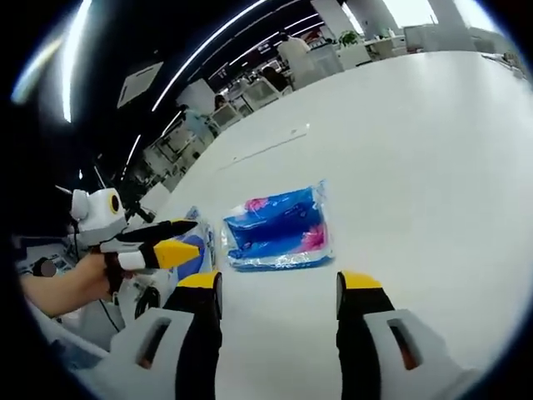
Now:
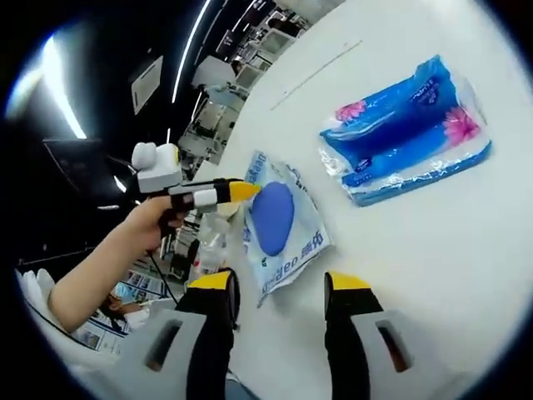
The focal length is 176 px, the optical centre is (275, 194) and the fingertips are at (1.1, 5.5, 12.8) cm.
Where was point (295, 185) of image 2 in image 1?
[206, 244]
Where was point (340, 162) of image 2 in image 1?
[231, 240]
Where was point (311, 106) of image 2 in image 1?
[242, 184]
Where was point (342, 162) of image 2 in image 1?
[232, 240]
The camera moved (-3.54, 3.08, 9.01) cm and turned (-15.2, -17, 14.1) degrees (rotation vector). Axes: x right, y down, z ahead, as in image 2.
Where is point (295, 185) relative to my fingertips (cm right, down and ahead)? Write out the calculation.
In image 1: (206, 244)
Lens distortion: too large to triangulate
Depth by eye ~ 19.1 cm
Right of the camera = (x - centre x) * depth / focal length = (295 - 275) * 19.1 / 176 = 2.2 cm
Down from the camera = (y - centre y) * depth / focal length = (185 - 194) * 19.1 / 176 = -1.0 cm
Offset = (right, down, depth) - fingertips = (2.2, -1.0, 19.1) - (1.1, 5.5, 12.8) = (1.1, -6.5, 6.3) cm
Between the fingers? no
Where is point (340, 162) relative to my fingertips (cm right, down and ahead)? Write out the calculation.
In image 1: (231, 240)
Lens distortion: too large to triangulate
Depth by eye ~ 13.8 cm
Right of the camera ~ 5.4 cm
Down from the camera ~ -2.7 cm
Offset = (right, down, depth) - fingertips = (5.4, -2.7, 13.8) - (1.1, 5.5, 12.8) = (4.3, -8.2, 1.0) cm
Between the fingers? no
